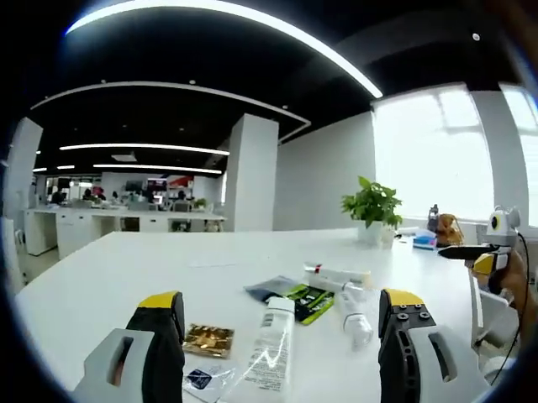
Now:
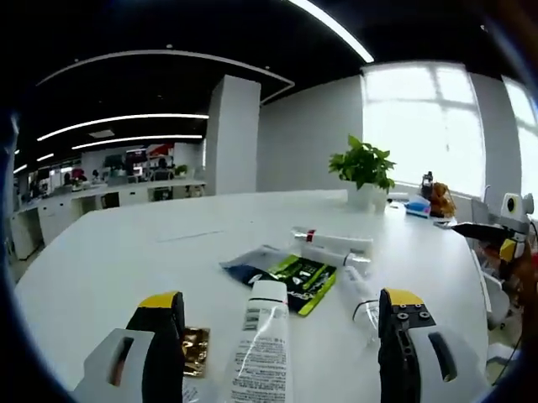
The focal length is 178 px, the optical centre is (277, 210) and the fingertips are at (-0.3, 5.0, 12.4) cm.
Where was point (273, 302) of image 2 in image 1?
[283, 311]
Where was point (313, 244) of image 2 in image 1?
[319, 275]
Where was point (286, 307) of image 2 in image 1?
[293, 316]
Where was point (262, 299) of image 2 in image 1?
[275, 308]
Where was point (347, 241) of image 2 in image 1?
[348, 273]
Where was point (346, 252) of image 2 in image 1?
[346, 281]
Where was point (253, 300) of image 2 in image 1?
[268, 310]
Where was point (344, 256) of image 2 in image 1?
[342, 284]
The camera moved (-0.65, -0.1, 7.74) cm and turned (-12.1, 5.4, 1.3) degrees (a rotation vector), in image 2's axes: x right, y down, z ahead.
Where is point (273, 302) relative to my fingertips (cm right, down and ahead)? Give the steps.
Match in image 1: (283, 311)
Lens distortion: too large to triangulate
Depth by eye: about 15.1 cm
Right of the camera: about -0.3 cm
Down from the camera: about 8.6 cm
From the fingertips = (right, down, depth) - fingertips = (-0.3, 8.6, 15.1) - (-0.3, 5.0, 12.4) = (0.0, 3.6, 2.7) cm
If I closed now, would that point be between the fingertips? no
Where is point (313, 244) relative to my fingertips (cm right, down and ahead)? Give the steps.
Match in image 1: (319, 275)
Lens distortion: too large to triangulate
Depth by eye: about 30.8 cm
Right of the camera: about 6.4 cm
Down from the camera: about 6.0 cm
From the fingertips = (right, down, depth) - fingertips = (6.4, 6.0, 30.8) - (-0.3, 5.0, 12.4) = (6.7, 1.0, 18.4) cm
If I closed now, would that point be between the fingertips? no
